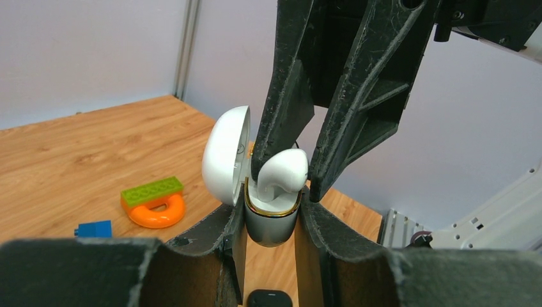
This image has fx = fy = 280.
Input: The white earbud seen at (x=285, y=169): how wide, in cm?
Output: It's about 1.3cm across.
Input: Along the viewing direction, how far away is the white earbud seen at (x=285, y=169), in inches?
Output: Maybe 3.6in.
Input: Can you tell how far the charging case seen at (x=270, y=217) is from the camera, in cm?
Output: Maybe 9.9cm.
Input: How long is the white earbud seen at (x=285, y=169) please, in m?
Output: Estimated 0.019m.
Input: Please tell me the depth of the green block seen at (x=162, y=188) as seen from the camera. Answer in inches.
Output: 18.7in, roughly.
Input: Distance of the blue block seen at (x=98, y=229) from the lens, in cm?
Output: The depth is 37.3cm.
